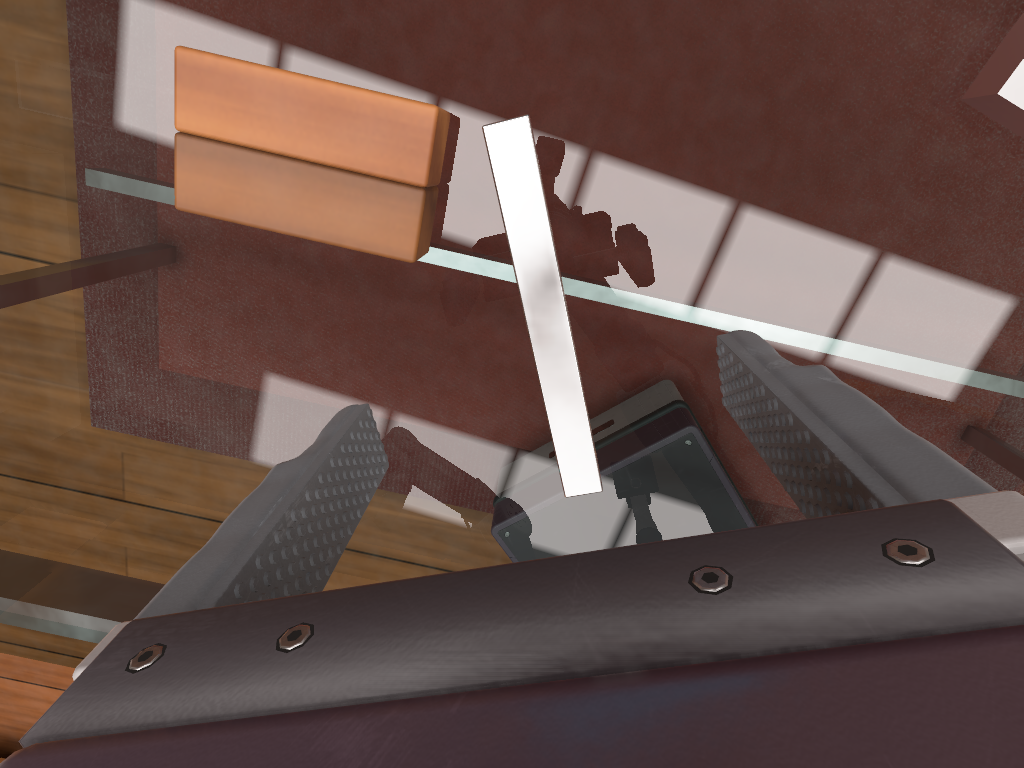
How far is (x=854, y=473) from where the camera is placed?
0.095 m

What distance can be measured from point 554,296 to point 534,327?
0.017 metres

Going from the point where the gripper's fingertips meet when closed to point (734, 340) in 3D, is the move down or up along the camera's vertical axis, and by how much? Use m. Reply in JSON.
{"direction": "up", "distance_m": 0.019}

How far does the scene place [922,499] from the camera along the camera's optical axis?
8.4cm

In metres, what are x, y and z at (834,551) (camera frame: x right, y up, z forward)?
(0.036, -0.019, 0.064)

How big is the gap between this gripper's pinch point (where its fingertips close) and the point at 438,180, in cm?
11.8

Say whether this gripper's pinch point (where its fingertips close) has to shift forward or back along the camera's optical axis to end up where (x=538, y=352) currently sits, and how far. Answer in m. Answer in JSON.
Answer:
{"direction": "forward", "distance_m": 0.084}

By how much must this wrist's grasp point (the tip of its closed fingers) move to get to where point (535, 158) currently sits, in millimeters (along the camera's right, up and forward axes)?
(0, 100, 54)

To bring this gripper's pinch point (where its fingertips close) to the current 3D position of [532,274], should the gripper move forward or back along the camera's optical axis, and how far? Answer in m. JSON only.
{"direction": "forward", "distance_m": 0.071}

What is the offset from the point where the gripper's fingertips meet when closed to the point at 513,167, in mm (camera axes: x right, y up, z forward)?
(-9, 97, 56)

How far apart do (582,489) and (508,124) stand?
17.4 cm

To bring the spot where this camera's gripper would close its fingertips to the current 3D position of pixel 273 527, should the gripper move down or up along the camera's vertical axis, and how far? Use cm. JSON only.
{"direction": "down", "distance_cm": 2.4}

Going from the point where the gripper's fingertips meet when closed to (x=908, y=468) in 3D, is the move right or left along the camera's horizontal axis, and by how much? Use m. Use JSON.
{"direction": "right", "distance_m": 0.053}

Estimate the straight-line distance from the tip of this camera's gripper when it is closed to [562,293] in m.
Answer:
0.088

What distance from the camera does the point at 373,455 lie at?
0.183m

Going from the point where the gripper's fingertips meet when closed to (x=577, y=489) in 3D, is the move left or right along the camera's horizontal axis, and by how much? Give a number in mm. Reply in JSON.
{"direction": "right", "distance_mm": 23}

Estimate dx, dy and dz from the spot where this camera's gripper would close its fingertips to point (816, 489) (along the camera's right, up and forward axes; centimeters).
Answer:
(4.9, -1.4, -7.3)

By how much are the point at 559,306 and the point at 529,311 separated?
1.4cm

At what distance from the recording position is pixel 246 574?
0.367 ft

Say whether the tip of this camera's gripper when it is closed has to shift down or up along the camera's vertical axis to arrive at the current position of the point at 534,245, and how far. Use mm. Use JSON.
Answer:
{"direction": "up", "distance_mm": 67}
